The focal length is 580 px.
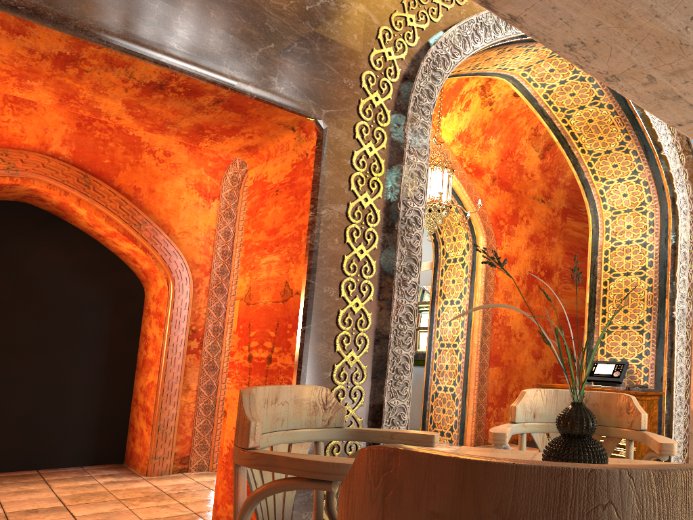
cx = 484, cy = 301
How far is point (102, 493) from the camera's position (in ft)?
16.3

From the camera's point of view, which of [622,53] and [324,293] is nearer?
[622,53]

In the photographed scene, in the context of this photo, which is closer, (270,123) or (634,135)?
(270,123)

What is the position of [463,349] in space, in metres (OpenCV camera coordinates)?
(-0.32, 0.75, 8.90)

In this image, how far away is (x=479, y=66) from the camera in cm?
564

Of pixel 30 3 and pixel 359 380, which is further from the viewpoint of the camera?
pixel 359 380

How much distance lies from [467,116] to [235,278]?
4.07m

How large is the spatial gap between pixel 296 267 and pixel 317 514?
182 cm

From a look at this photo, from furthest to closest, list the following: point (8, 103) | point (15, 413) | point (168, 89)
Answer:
1. point (15, 413)
2. point (8, 103)
3. point (168, 89)

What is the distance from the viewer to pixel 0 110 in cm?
498

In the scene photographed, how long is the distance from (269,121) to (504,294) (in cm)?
598

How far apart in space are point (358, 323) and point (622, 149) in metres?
4.19

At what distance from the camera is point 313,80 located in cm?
355

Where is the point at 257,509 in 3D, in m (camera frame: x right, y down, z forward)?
(-0.73, 0.67, 1.87)

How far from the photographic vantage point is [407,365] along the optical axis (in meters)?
3.86

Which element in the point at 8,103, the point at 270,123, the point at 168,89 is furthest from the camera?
the point at 8,103

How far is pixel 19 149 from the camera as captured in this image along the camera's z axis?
16.6 feet

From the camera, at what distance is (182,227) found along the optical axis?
5.96 meters

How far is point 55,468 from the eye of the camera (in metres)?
5.82

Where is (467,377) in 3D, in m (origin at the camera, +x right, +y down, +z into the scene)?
(-0.25, 1.16, 8.76)

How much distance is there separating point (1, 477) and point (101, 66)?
4.43 m

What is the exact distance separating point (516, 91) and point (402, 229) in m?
3.37

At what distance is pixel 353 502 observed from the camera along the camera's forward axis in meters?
0.86
